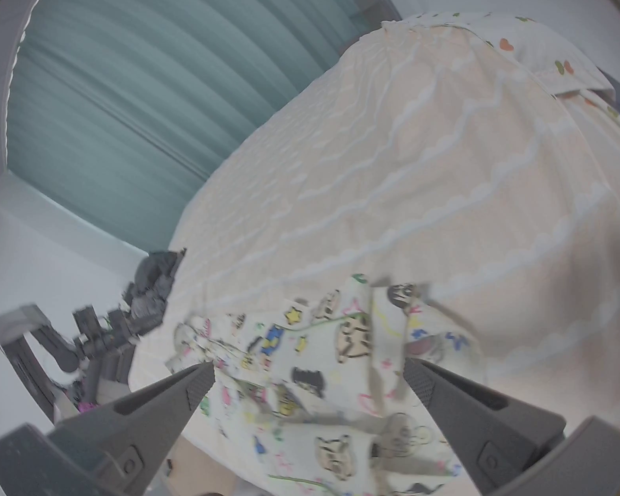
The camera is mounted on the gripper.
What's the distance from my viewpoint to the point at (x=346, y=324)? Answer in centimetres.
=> 17.2 centimetres
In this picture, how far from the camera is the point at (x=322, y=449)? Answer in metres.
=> 0.131 metres
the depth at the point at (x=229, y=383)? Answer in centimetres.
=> 25.7 centimetres
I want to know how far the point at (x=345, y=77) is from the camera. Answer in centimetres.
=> 47.1 centimetres
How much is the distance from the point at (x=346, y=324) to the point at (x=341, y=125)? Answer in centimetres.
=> 42.9 centimetres
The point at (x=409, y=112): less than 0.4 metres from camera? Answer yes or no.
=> Yes
